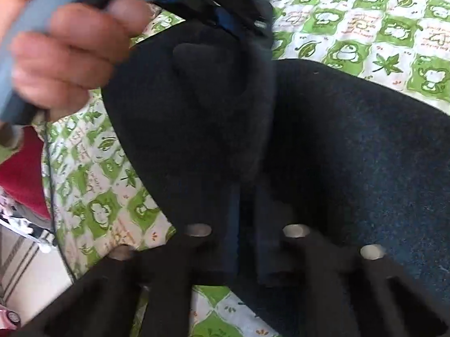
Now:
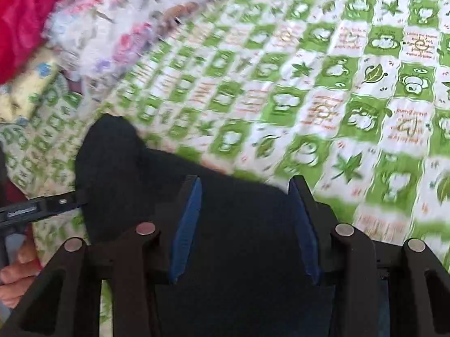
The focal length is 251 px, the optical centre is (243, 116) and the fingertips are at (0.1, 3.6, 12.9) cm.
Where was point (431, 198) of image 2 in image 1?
out of view
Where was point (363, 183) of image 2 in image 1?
[403, 76]
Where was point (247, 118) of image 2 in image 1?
[289, 30]
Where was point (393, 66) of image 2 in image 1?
out of view
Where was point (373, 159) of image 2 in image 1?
[409, 58]
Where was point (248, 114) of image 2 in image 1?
[290, 27]
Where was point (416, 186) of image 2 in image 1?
out of view
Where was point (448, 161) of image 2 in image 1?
out of view
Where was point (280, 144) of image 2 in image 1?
[322, 47]
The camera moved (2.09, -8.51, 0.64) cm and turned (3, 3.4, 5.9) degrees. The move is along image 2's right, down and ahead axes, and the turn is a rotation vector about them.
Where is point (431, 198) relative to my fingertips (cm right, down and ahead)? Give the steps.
Match in image 1: out of view, so can't triangulate
Depth ~ 13.2 cm
Right of the camera ~ 13.1 cm
Down from the camera ~ 5.7 cm
From the fingertips = (right, down, depth) - fingertips = (13.1, 5.7, 13.2) - (0.1, 3.6, 12.9) = (13.0, 2.1, 0.3) cm
Between the fingers? no
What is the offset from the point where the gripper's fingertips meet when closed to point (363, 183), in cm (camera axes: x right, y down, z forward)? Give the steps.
Match in image 1: (403, 76)
Lens distortion: too large to triangulate
Depth ~ 16.7 cm
Right of the camera ~ 8.9 cm
Down from the camera ~ 5.0 cm
From the fingertips = (right, down, depth) - fingertips = (8.9, 5.0, 16.7) - (0.1, 3.6, 12.9) = (8.8, 1.4, 3.8) cm
Between the fingers? no
